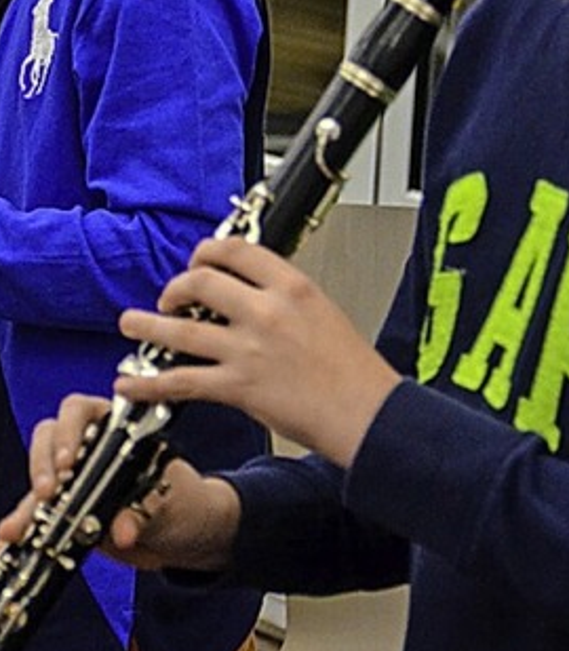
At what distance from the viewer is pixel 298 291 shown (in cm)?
128

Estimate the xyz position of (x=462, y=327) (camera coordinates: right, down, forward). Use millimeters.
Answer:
(88, 1, 1388)

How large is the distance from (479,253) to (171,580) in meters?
0.26

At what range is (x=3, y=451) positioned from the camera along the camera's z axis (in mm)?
1990

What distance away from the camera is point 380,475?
124 cm

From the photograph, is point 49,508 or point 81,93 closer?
point 49,508

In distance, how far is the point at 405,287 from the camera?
4.95ft

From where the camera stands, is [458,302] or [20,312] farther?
[20,312]

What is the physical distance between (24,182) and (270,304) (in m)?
0.72

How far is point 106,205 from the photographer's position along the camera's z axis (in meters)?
1.91

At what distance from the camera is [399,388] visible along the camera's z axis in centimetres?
126

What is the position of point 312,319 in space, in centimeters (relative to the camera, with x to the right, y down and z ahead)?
(1, 0, 127)

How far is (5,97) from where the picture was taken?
1.99 metres

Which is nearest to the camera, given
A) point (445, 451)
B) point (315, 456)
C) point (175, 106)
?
point (445, 451)

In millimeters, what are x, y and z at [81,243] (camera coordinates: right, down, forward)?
(-137, -55, 1879)

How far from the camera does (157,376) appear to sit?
1332 mm

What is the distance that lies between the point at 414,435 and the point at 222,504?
23 cm

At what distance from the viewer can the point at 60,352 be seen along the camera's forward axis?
1.97 m

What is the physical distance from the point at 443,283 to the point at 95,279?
0.52 meters

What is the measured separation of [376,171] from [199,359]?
3.18 m

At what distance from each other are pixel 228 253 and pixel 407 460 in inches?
5.4

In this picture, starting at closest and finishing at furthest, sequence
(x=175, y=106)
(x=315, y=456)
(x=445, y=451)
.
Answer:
(x=445, y=451) → (x=315, y=456) → (x=175, y=106)

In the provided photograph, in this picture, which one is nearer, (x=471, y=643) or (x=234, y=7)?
(x=471, y=643)
